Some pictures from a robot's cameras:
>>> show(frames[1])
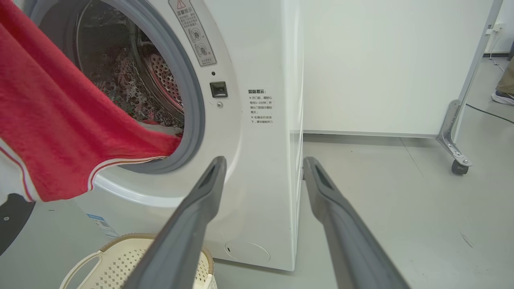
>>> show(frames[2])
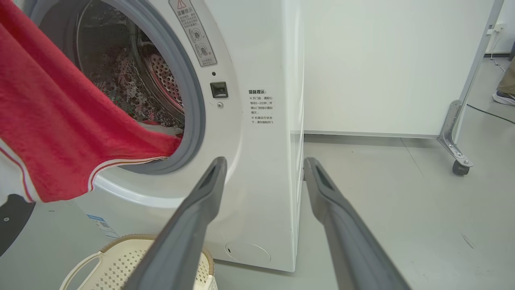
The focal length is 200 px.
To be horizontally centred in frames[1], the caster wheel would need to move left.
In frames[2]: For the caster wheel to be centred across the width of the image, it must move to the left.
